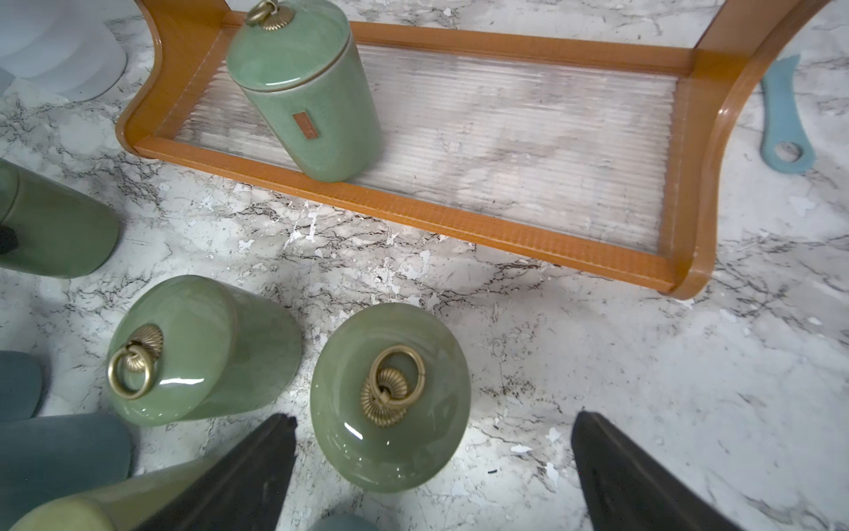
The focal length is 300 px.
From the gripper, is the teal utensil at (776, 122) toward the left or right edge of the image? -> right
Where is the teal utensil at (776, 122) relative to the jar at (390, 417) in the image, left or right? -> right
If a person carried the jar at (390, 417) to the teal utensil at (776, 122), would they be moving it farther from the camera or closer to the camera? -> farther
